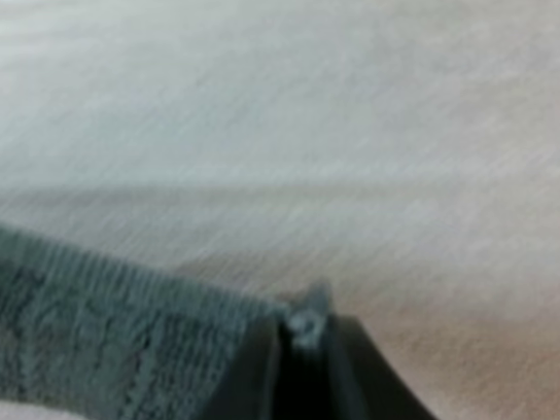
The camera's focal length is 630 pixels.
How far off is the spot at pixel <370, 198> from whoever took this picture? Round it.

45 cm, roughly.

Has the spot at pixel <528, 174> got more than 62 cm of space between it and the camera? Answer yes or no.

No

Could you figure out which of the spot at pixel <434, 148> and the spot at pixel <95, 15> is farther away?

The spot at pixel <95, 15>, by depth.

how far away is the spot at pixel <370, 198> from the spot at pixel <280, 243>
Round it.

Around 7 cm.

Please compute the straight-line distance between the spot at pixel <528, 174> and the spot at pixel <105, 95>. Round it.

It comes to 35 cm.

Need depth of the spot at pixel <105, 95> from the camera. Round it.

Its depth is about 54 cm.

